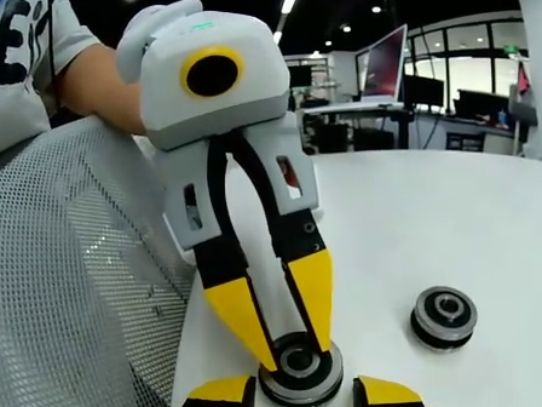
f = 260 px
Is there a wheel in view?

yes

